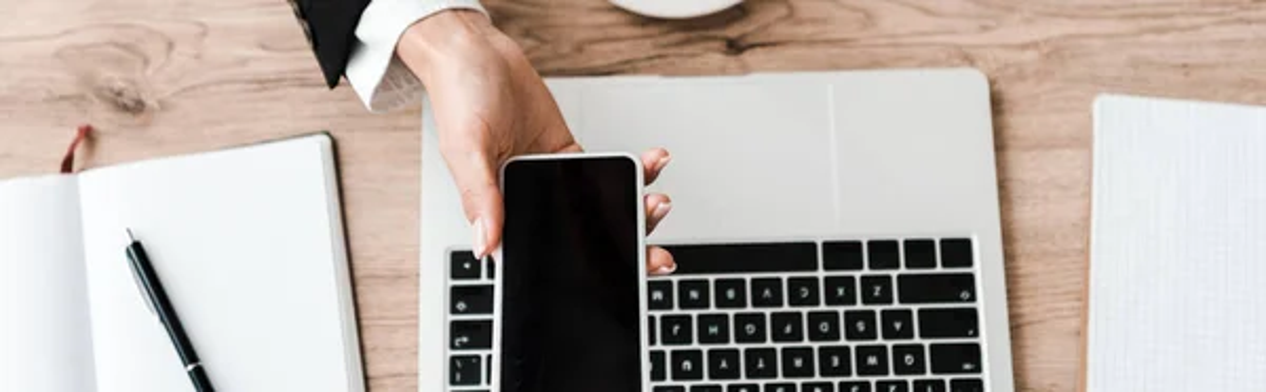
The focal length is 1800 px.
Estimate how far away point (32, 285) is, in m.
0.94
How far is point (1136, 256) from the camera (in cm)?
91.8
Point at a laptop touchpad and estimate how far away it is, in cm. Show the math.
Position in the image: (722, 152)
Edges: (560, 100), (830, 186)
Span in the image = √((830 − 560)² + (186 − 100)²) = 283 px
Real span ≈ 14.9 cm
Depth = focal length × real span ÷ span in the image = 1800 × 14.9 ÷ 283 = 94.8 cm
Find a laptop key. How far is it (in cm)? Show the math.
Position in the image: (743, 258)
Edges: (674, 260), (817, 258)
Span in the image = √((817 − 674)² + (260 − 258)²) = 143 px
Real span ≈ 7.4 cm
Depth = focal length × real span ÷ span in the image = 1800 × 7.4 ÷ 143 = 93.1 cm
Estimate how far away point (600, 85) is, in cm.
95.5
